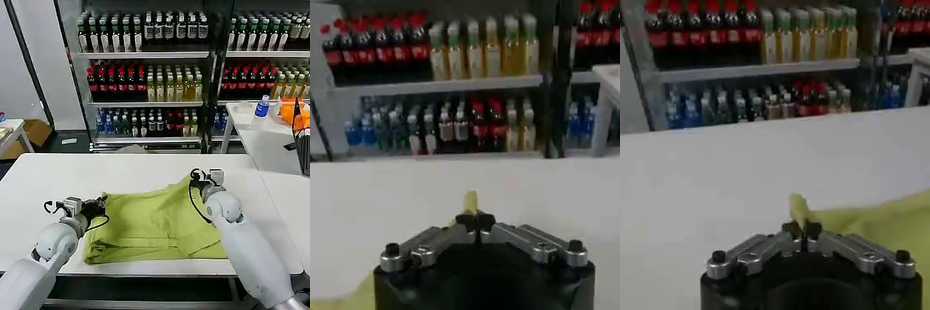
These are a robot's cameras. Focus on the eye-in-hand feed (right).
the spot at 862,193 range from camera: 0.34 meters
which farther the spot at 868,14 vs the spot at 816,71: The spot at 816,71
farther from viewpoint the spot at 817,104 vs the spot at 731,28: The spot at 817,104
